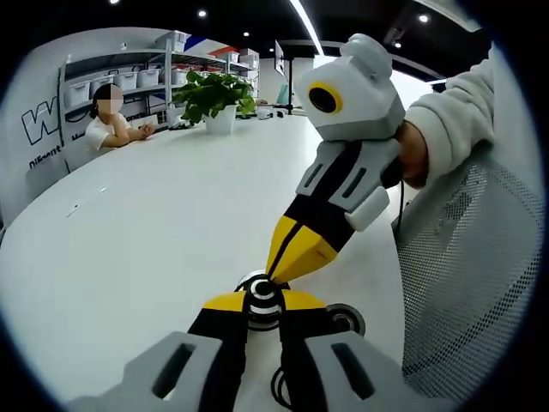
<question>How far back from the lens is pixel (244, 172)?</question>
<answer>The camera is 0.359m from pixel (244, 172).</answer>
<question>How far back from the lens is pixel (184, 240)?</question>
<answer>The camera is 0.194m from pixel (184, 240).</answer>
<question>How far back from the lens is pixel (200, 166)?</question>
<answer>The camera is 0.392m from pixel (200, 166).</answer>
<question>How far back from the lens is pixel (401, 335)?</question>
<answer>The camera is 0.099m from pixel (401, 335).</answer>
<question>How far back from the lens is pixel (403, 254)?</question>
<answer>The camera is 0.191m from pixel (403, 254).</answer>
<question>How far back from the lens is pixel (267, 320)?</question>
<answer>The camera is 0.119m from pixel (267, 320).</answer>
